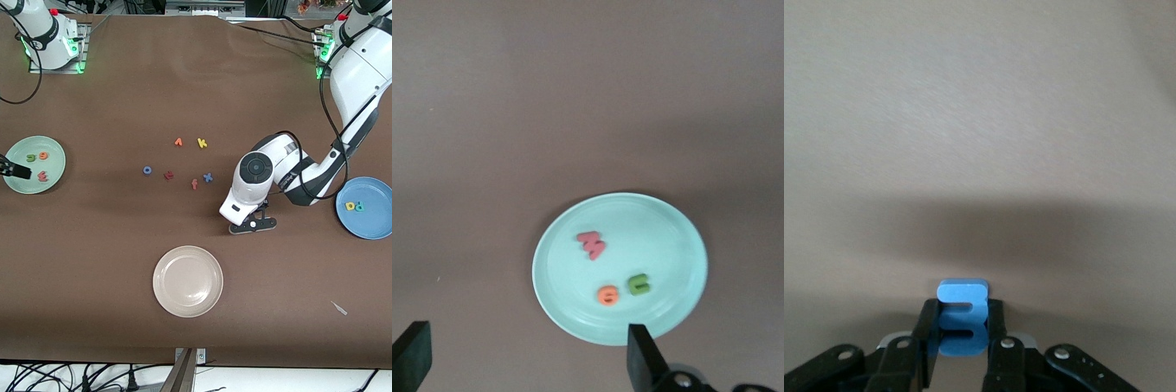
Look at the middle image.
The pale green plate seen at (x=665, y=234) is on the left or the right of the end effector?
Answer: Right
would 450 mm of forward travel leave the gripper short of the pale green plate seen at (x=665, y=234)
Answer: No
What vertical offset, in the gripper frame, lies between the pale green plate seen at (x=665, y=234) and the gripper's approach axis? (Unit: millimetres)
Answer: 4 mm up
